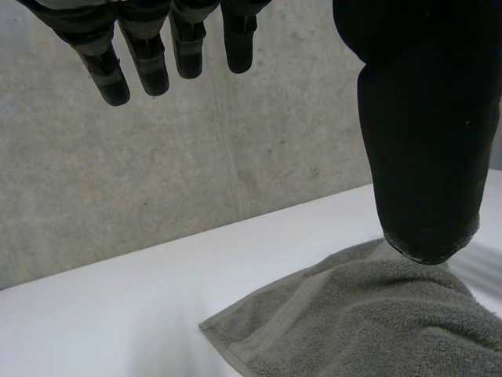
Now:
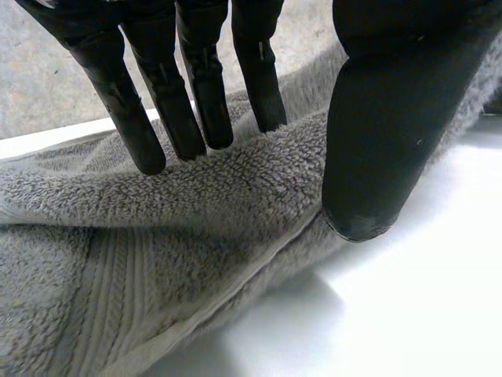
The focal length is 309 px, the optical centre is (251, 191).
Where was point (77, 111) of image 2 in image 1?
[159, 233]
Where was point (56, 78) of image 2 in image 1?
[144, 209]
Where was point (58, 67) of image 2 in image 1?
[147, 200]
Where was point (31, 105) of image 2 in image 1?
[124, 232]
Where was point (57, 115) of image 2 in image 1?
[143, 238]
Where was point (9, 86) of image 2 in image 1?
[109, 219]
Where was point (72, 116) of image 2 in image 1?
[154, 238]
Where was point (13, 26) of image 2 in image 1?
[118, 174]
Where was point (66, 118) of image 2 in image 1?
[149, 240]
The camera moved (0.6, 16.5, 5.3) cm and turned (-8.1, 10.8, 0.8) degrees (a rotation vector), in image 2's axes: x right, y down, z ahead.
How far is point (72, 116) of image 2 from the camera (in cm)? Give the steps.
Match in image 1: (154, 238)
Lens distortion: small
With the camera's turn undone = (154, 238) rotated by (8.1, -10.8, -0.8) degrees = (87, 198)
Shift in y = 198 - 116 = 82 px
Pixels from centre = 198 - 191 = 7 px
Depth = (focal length × move down - pixels from centre × move ahead) / shift = (309 × 16.5 - 7 × 5.3) / 82 = (5098.5 - 37.1) / 82 = 5061.4 / 82 = 61.7 cm
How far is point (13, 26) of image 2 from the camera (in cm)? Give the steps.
Match in image 1: (118, 174)
Lens distortion: small
With the camera's turn undone = (118, 174) rotated by (8.1, -10.8, -0.8) degrees = (38, 128)
Shift in y = 128 - 26 = 102 px
Pixels from centre = 128 - 191 = -63 px
Depth = (focal length × move down - pixels from centre × move ahead) / shift = (309 × 16.5 - (-63) × 5.3) / 102 = (5098.5 - (-333.9)) / 102 = 5432.4 / 102 = 53.3 cm
